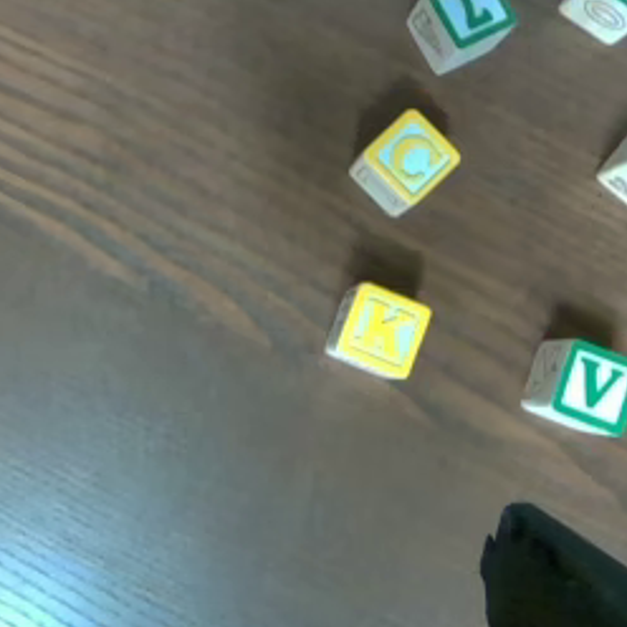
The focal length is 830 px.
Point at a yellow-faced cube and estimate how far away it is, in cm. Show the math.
Pixel: (380, 324)
Endpoints: (337, 315), (417, 346)
Size in pixels = sqrt((417 - 337)^2 + (346 - 315)^2) = 86 px
Physical size ≈ 3.4 cm
Depth = focal length * physical size / size in pixels = 830 * 3.4 / 86 = 32.8 cm
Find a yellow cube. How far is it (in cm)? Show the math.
Pixel: (408, 160)
Endpoints: (371, 197), (436, 132)
Size in pixels = sqrt((436 - 371)^2 + (197 - 132)^2) = 92 px
Physical size ≈ 3.7 cm
Depth = focal length * physical size / size in pixels = 830 * 3.7 / 92 = 33.4 cm
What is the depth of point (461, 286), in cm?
35.5
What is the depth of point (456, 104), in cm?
36.6
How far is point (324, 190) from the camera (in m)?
0.360
